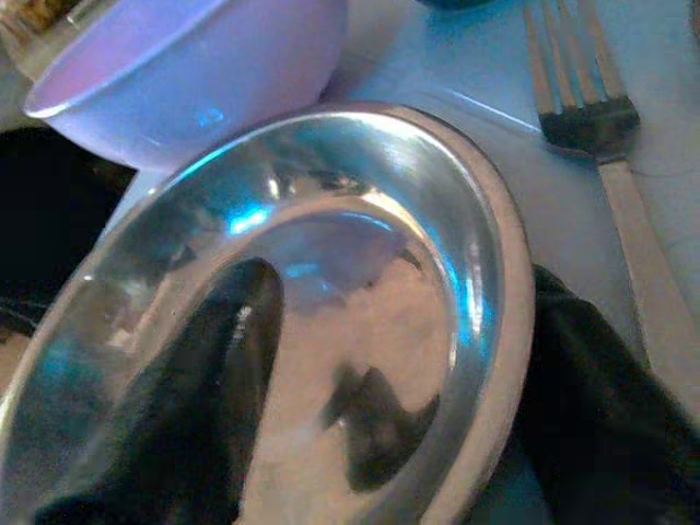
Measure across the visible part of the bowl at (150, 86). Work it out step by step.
Real size: about 12.6 cm
Edges: (34, 86), (324, 86)
Apparent size = 324 - 34 = 290 px
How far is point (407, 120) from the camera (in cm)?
11.3
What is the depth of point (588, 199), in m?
0.105
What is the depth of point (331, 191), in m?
0.148
